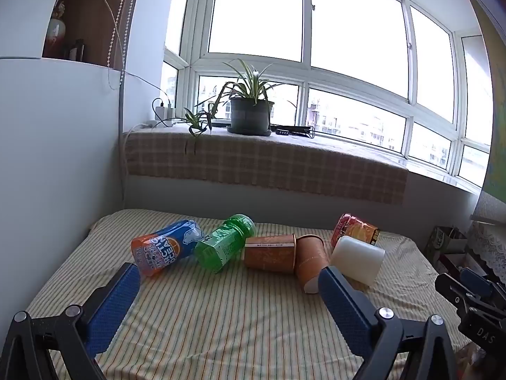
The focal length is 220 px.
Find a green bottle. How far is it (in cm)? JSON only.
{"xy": [217, 248], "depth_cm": 33.6}
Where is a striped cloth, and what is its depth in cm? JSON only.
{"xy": [240, 333], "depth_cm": 24.4}
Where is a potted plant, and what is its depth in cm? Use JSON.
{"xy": [250, 110], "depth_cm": 61.1}
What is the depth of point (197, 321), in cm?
26.0
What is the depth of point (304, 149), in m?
0.548
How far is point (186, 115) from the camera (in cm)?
54.2
